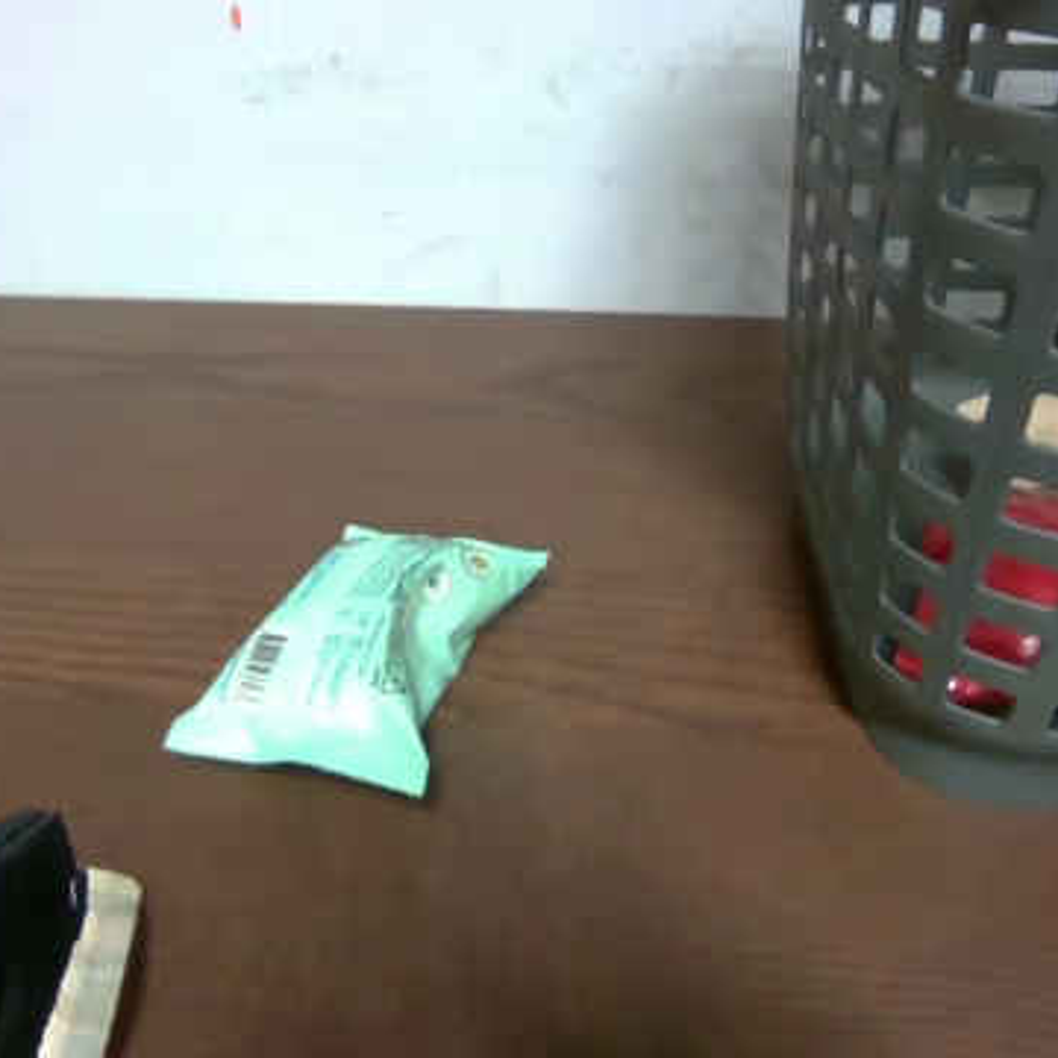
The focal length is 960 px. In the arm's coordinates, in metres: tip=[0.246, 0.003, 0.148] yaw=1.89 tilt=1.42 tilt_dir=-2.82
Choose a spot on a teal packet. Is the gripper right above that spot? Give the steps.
Teal packet: pixel (324, 695)
Where the gripper would land: below the picture
Error right in the picture ≈ -0.060 m
Error up in the picture ≈ 0.150 m
Picture right, in the arm's axes = (cos(yaw), sin(yaw)) = (cos(1.89), sin(1.89)) = (-0.314, 0.949)
Picture up, in the arm's axes = (-sin(yaw), cos(yaw)) = (-0.949, -0.314)
Move = error right × picture right + error up × picture up = -0.060 × (-0.314, 0.949) + 0.150 × (-0.949, -0.314) = (-0.124, -0.104) m
Target = tip + move = (0.246, 0.003) + (-0.124, -0.104) = (0.122, -0.101) m
Length of the move = √((-0.124)² + (-0.104)²) = 0.162 m
Lined up (within 0.02 m)? 0.162 ≥ 0.02, so no
